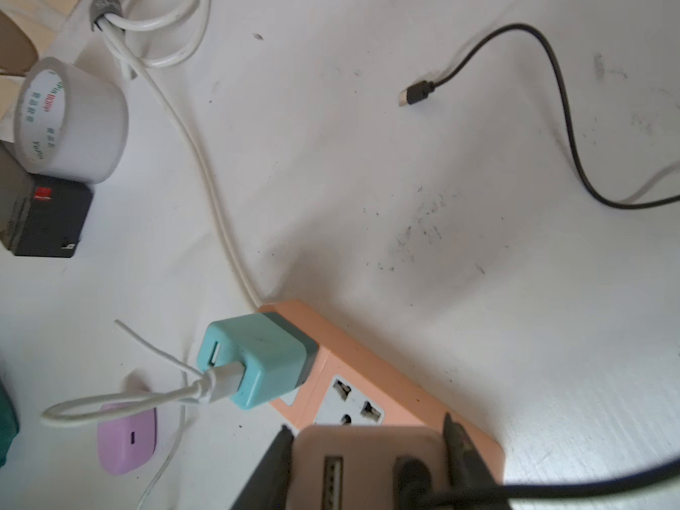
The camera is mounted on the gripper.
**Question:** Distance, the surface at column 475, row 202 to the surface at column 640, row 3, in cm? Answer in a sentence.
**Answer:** That's roughly 11.5 cm.

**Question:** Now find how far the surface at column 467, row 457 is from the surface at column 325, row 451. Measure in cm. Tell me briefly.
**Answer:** Around 3.5 cm, point to point.

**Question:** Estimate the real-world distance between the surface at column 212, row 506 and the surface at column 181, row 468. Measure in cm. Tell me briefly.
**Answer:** Roughly 3.9 cm.

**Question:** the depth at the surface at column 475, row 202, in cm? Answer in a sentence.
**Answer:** The surface at column 475, row 202 sits about 18.4 cm away.

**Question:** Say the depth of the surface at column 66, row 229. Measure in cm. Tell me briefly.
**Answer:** Looks like 35.1 cm.

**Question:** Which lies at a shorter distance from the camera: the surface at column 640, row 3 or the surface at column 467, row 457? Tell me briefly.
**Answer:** The surface at column 467, row 457, I think.

